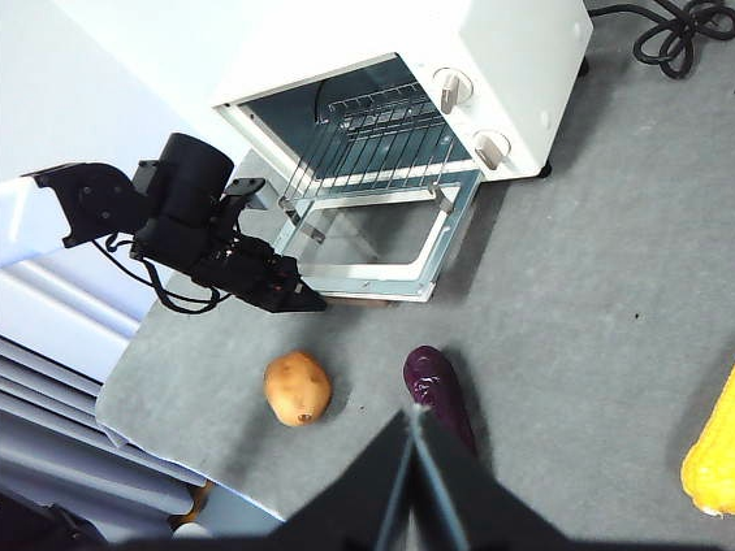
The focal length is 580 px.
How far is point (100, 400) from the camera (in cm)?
89.0
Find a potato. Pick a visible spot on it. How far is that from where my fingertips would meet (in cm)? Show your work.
Where the fingertips would meet: at (418, 422), depth ≈ 13.4 cm
Potato: at (298, 386), depth ≈ 59.1 cm
Ahead = object depth - fingertip depth = 59.1 - 13.4 = 45.7 cm
Right of the fingertips ≈ -12.1 cm
Down from the fingertips ≈ 5.2 cm
Total distance = √(ahead² + right² + down²) = √(45.7² + (-12.1)² + 5.2²) = 47.6 cm
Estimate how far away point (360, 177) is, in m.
0.71
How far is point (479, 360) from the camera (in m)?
0.54
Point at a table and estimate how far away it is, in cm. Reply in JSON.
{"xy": [605, 300], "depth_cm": 49.9}
